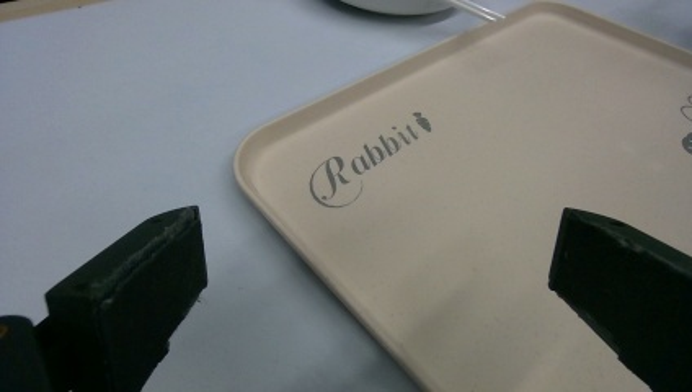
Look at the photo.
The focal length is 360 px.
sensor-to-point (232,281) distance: 16.4 cm
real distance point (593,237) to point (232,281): 14.1 cm
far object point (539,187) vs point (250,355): Point (539,187)
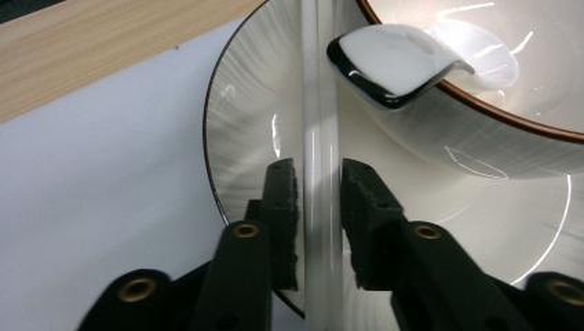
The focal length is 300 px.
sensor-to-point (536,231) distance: 12.4 cm
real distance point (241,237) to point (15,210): 12.9 cm
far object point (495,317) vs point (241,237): Point (241,237)
